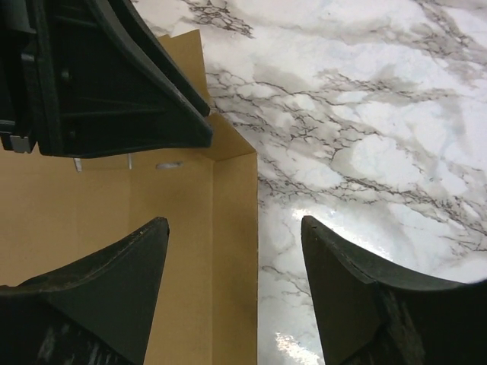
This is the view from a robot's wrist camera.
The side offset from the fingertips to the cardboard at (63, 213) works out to 16.2 centimetres to the left.
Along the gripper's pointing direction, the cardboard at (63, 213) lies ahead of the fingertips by 7.7 centimetres.
